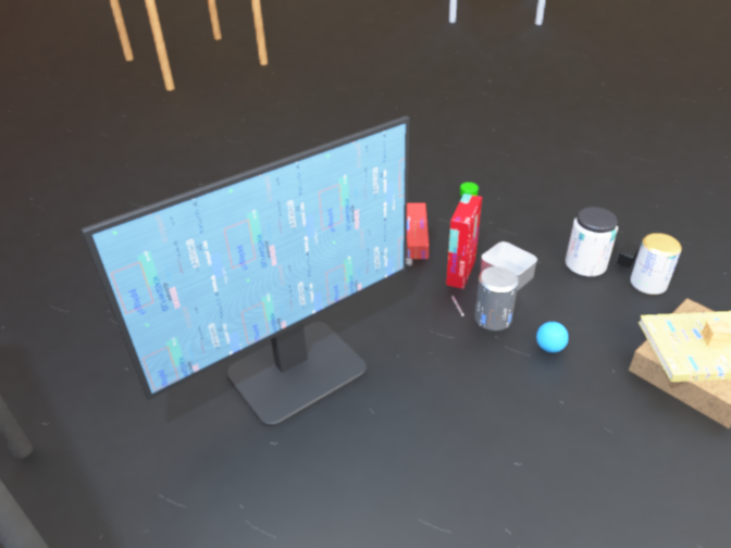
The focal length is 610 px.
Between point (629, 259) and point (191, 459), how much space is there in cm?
98.2

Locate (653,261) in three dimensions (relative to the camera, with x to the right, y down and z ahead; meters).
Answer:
(0.583, -0.025, 1.225)

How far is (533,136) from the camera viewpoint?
1847 mm

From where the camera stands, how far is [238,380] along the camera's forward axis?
111.2cm

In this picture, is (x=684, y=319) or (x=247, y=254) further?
(x=684, y=319)

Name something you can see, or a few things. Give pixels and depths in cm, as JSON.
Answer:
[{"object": "tray", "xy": [510, 261], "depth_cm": 136.9}, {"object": "block", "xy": [628, 254], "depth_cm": 133.4}, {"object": "ball", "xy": [552, 337], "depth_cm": 112.0}]

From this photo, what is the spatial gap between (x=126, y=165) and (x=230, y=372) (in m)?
0.91

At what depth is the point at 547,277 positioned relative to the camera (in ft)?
4.35

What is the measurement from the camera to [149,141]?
1873 millimetres

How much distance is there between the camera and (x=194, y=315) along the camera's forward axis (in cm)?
91.8

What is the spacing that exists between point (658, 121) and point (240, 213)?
1.56 m

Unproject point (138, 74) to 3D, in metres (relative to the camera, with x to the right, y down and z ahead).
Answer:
(-0.842, -0.741, 2.302)

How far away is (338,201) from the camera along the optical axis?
3.208 feet

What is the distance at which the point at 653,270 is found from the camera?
1.24 m

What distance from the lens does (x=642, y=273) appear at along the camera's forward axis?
1258mm

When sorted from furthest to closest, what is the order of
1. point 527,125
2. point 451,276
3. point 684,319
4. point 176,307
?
point 527,125, point 451,276, point 684,319, point 176,307

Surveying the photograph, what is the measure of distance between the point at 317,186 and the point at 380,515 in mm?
503

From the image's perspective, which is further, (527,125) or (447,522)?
(527,125)
